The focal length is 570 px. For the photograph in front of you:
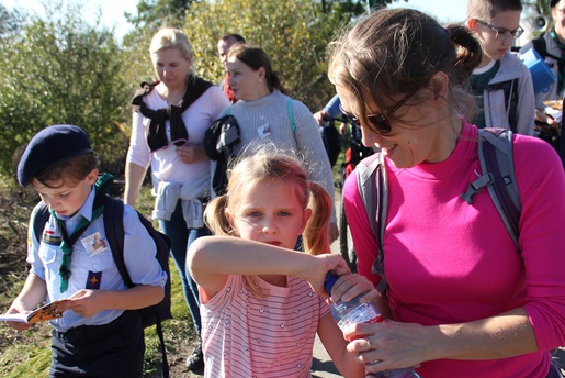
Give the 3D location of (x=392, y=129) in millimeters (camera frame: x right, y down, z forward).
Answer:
(265, -144, 1357)

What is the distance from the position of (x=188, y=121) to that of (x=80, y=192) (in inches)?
61.8

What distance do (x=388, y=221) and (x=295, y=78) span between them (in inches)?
448

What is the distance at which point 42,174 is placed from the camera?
2.38m

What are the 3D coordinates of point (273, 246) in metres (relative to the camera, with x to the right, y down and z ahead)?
(-0.02, 0.17, 1.63)

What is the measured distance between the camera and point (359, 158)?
4638mm

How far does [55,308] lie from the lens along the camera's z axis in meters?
2.23

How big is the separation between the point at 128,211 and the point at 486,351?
5.79ft

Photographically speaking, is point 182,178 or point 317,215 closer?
point 317,215

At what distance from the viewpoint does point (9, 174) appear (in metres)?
9.38

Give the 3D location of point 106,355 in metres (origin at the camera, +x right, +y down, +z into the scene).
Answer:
(-0.76, 0.72, 2.48)

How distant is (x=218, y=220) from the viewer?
204cm

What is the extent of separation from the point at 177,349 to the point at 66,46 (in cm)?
685

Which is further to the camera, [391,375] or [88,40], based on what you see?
[88,40]

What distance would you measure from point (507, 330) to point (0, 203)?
23.1ft

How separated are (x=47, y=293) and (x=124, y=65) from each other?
970 cm

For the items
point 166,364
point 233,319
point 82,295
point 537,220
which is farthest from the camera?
point 166,364

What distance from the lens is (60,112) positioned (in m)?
9.30

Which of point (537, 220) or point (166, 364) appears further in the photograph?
point (166, 364)

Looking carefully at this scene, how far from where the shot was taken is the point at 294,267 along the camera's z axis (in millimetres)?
1559

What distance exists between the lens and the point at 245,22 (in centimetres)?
1199

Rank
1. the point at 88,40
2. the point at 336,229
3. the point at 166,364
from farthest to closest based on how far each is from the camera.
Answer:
the point at 88,40
the point at 336,229
the point at 166,364

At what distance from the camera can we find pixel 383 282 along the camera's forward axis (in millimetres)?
1645
